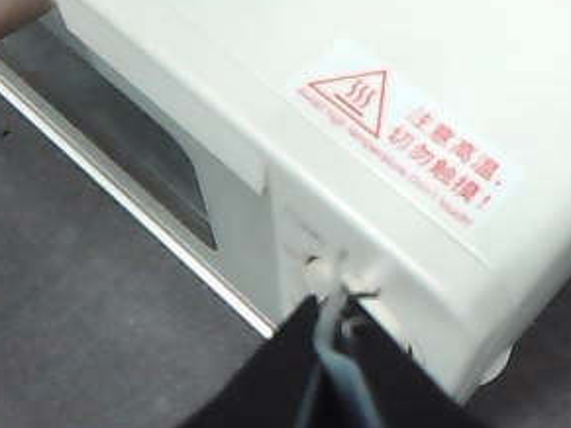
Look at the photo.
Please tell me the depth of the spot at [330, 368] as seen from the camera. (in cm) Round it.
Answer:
It's roughly 11 cm from the lens.
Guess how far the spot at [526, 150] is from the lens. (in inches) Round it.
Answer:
The spot at [526, 150] sits about 8 in away.
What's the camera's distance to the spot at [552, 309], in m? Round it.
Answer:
I'd say 0.39 m.
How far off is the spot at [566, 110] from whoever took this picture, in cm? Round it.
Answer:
19 cm.
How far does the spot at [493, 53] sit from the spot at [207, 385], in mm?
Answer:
Around 223 mm, point to point.
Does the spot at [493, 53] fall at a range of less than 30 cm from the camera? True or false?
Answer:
true
